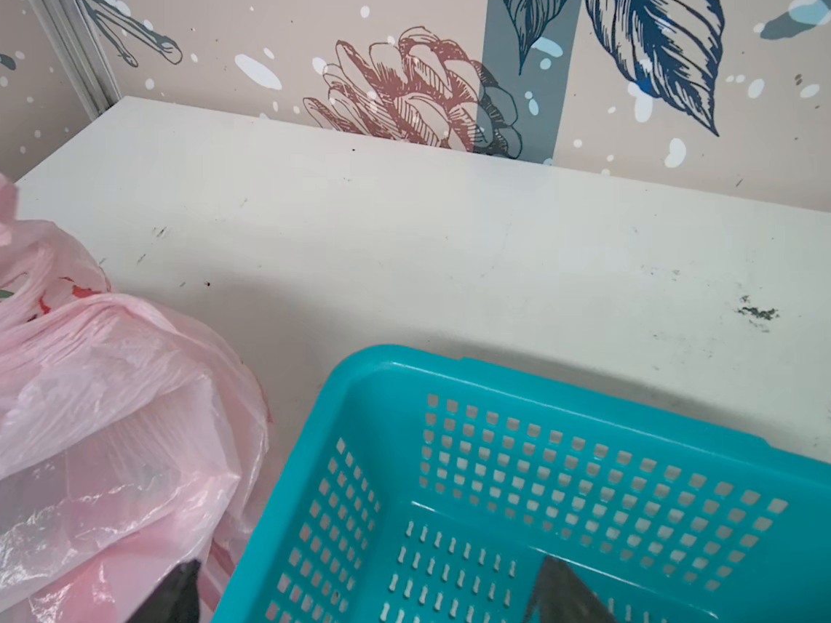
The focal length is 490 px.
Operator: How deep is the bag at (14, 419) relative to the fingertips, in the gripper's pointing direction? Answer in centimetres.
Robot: 6.4cm
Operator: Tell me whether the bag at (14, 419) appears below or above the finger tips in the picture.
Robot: above
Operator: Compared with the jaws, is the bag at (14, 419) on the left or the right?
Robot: left
